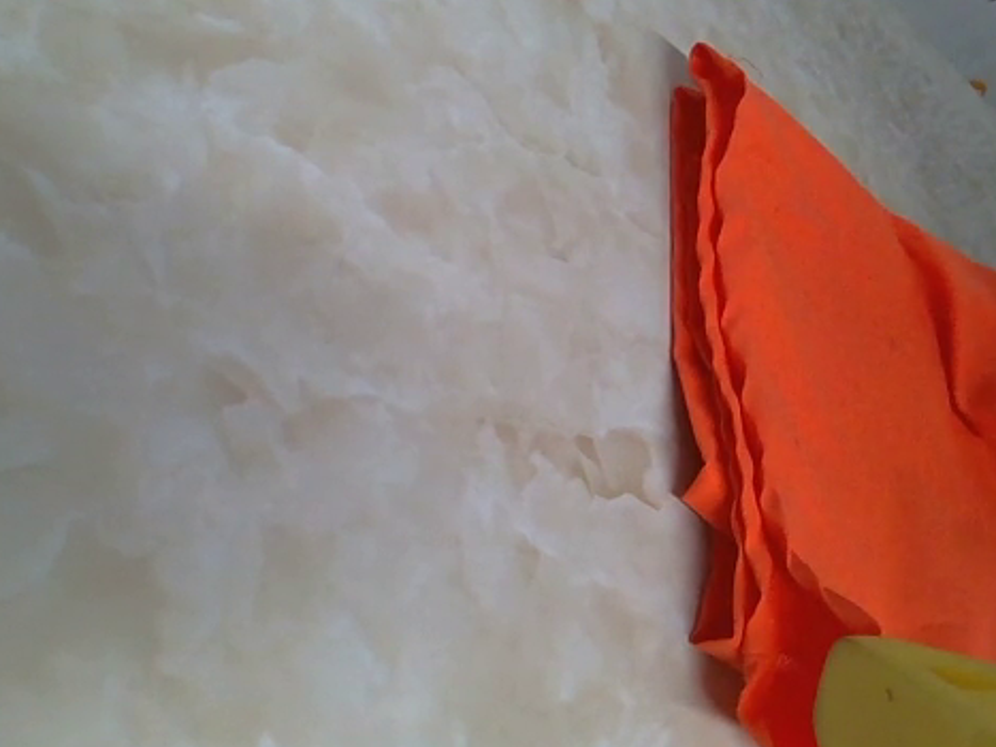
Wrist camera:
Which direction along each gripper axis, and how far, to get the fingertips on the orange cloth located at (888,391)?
9.1 in right, 4.4 in down, 11.1 in forward
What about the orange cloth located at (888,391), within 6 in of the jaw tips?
No
